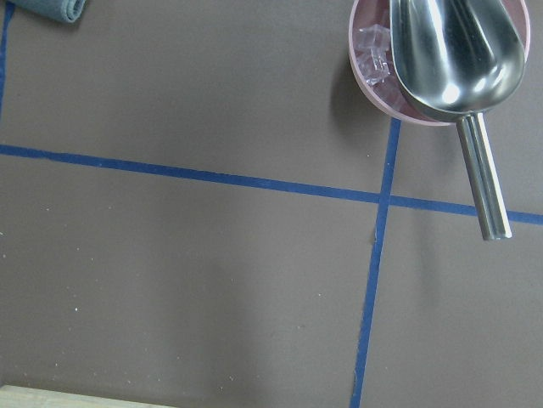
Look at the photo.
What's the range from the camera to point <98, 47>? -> 393 millimetres
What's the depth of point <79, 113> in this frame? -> 395 millimetres
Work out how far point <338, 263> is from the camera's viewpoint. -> 396 millimetres
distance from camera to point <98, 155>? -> 395 millimetres
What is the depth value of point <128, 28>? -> 392 millimetres
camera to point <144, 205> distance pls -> 396 millimetres
